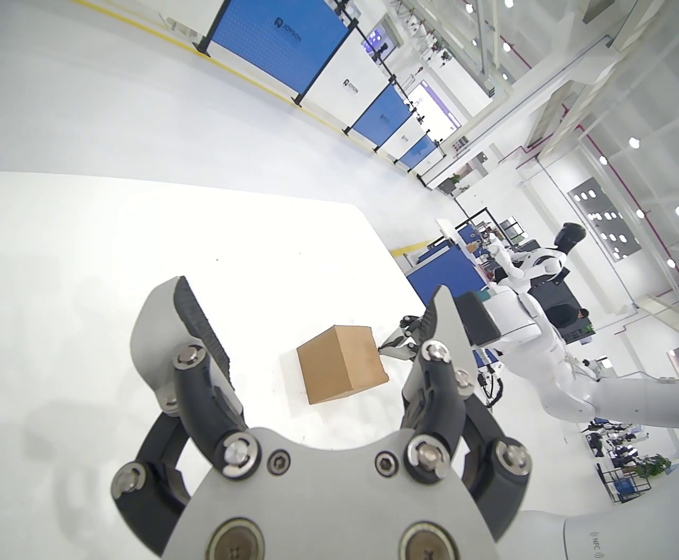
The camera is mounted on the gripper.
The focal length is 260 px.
### How far back from the lens is the carton?
Roughly 314 millimeters.

### Could you tell me whether the carton would fit into a gap 74 millimeters wide? Write 1 for yes and 0 for no.
0

